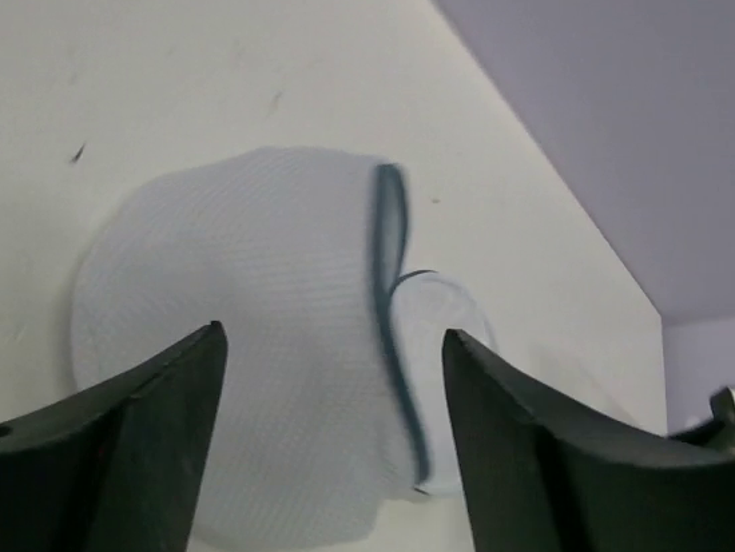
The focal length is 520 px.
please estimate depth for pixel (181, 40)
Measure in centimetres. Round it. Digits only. 31
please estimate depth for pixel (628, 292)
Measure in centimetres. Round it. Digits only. 82
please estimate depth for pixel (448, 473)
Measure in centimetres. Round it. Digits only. 41
